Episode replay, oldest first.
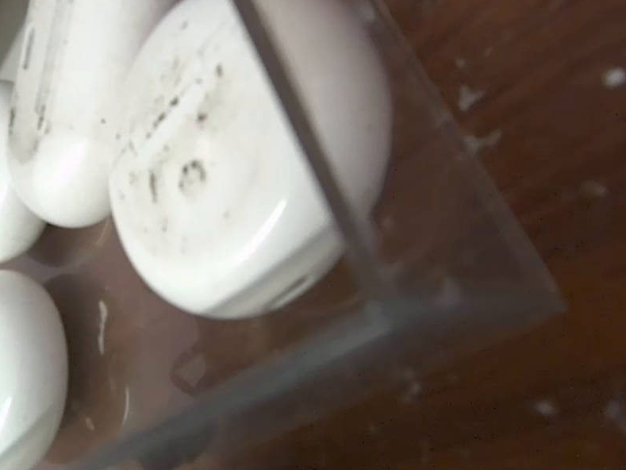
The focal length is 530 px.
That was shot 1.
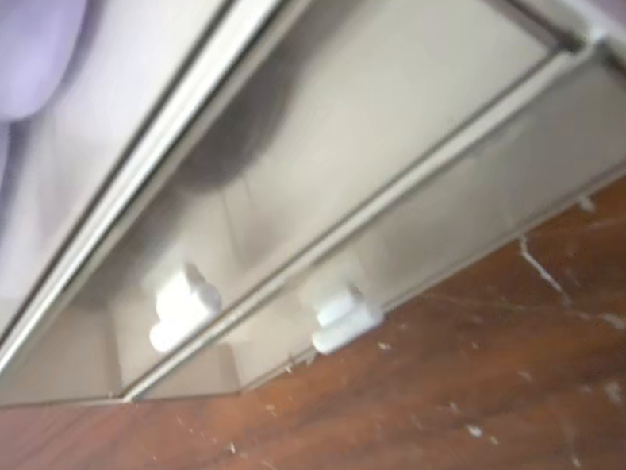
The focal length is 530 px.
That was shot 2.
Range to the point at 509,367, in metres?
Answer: 0.142
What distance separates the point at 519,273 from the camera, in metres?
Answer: 0.143
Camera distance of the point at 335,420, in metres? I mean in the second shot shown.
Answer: 0.173
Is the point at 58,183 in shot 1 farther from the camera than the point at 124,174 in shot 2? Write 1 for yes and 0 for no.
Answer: 1
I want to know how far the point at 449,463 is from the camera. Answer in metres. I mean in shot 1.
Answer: 0.089
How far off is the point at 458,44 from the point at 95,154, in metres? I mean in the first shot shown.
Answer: 0.067
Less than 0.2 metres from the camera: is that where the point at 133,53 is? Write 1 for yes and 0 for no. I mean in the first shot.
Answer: 1
